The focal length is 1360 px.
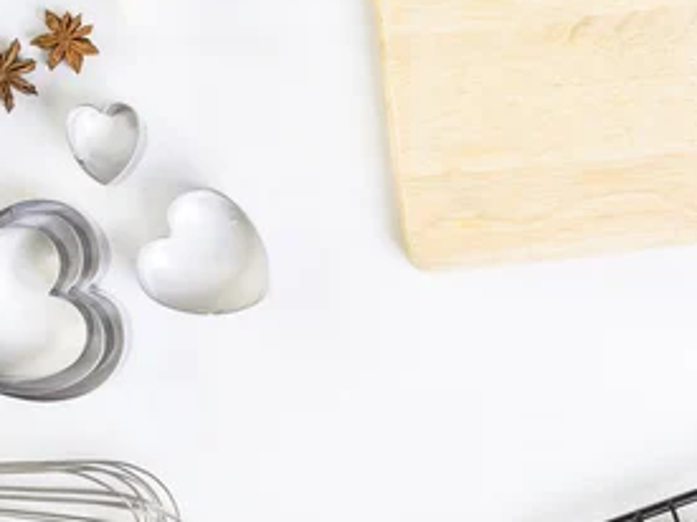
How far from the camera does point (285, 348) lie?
87 cm

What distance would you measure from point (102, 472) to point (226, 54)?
0.90 feet

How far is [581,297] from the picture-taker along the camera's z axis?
2.86ft

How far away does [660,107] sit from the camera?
2.73 ft

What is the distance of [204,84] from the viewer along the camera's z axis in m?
0.86

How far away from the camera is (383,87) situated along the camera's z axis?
85 centimetres

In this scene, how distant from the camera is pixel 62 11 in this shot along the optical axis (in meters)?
0.85

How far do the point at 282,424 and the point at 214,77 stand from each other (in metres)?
0.22

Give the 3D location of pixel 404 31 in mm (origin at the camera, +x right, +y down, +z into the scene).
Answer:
(34, -141, 833)

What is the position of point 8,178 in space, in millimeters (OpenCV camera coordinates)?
(-212, -52, 859)

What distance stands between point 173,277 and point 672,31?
0.34 meters

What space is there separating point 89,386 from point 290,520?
153 mm

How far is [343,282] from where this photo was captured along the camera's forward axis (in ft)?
2.85

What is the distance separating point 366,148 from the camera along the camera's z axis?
2.83ft

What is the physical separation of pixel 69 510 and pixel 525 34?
41cm

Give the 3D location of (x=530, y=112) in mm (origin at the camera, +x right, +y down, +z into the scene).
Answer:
(112, -91, 833)

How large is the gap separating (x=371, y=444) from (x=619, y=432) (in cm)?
16

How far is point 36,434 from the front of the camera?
0.87 m
